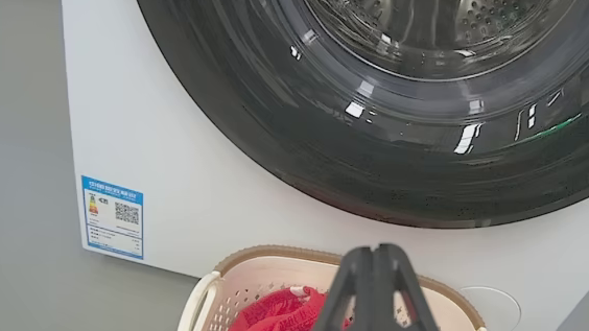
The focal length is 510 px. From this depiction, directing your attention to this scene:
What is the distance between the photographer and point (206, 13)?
0.411 m

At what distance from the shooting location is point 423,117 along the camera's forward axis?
45.5 centimetres

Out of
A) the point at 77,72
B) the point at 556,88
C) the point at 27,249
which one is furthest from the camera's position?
the point at 27,249

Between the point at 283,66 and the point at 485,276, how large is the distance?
1.050 feet

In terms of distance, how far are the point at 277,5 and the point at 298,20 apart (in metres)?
0.022

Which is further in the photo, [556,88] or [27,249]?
[27,249]

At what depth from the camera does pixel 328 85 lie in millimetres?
453

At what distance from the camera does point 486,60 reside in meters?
0.435

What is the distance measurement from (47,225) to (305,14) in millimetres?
449

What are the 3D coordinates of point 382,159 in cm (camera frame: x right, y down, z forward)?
(7.8, -0.5, 44.2)

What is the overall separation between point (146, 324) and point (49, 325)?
9.5 cm

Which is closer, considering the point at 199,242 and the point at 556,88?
the point at 556,88

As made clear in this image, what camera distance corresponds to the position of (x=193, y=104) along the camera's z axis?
0.494m

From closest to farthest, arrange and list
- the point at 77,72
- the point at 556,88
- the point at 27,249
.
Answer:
1. the point at 556,88
2. the point at 77,72
3. the point at 27,249

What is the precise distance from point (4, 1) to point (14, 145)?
49.3 cm

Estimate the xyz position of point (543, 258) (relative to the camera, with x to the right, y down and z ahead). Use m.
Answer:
(0.267, 0.101, 0.511)

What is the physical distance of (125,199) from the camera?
0.585 meters

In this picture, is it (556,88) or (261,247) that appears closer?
(556,88)

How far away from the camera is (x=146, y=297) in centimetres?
63.0

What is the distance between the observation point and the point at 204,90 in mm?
444

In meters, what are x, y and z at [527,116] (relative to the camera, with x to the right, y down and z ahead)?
(0.200, -0.042, 0.411)

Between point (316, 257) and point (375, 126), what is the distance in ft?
0.555

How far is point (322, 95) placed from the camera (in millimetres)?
445
